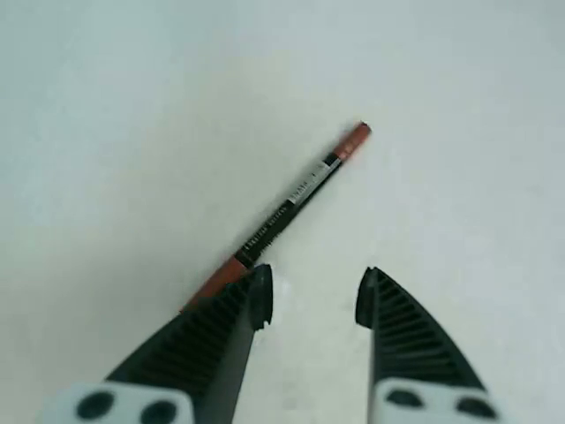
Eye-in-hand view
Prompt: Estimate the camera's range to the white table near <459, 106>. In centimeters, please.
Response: about 23.8cm

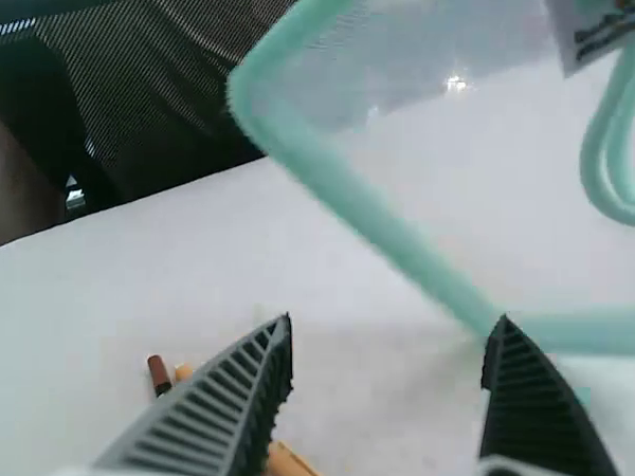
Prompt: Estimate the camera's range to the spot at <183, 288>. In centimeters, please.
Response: about 36.5cm

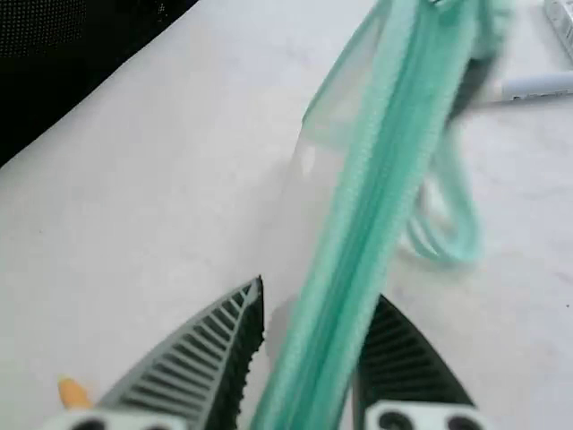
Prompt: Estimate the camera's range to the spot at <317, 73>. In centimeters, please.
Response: about 29.6cm

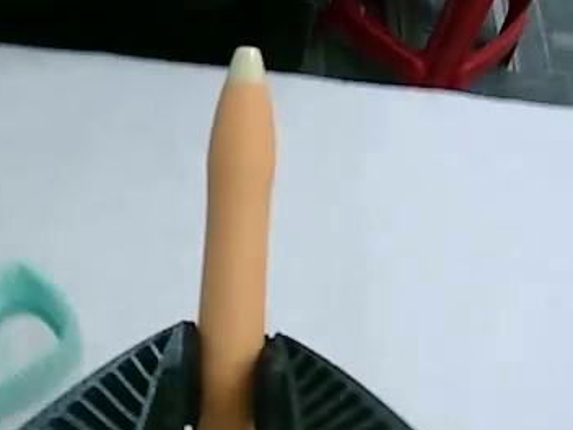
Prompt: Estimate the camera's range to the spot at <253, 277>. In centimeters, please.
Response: about 14.0cm

